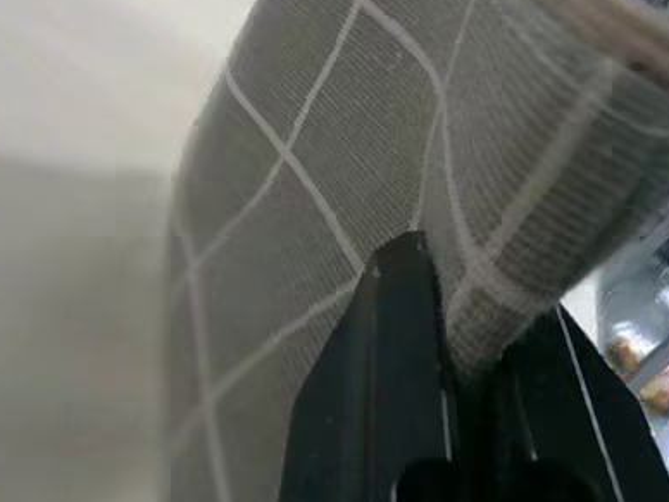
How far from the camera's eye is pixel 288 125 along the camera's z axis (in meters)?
0.152

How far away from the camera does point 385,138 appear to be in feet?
0.379

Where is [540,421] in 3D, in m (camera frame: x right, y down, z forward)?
(0.018, 0.015, 0.060)

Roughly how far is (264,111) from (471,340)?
11.2 cm

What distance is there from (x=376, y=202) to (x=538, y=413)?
59 mm

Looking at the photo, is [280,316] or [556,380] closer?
[556,380]

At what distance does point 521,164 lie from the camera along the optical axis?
0.208 feet

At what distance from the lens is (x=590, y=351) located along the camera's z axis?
0.064 m

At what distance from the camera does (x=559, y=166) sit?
0.199ft

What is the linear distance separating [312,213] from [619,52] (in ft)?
0.261

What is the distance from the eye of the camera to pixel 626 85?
0.057 meters

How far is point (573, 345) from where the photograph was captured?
64mm

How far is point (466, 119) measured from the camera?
7.7 centimetres

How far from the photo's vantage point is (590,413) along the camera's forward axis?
0.197 ft

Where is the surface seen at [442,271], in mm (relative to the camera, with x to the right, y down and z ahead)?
(11, 2, 72)

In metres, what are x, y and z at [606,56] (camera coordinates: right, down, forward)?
(0.024, -0.017, 0.058)

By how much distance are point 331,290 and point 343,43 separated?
5.4 cm
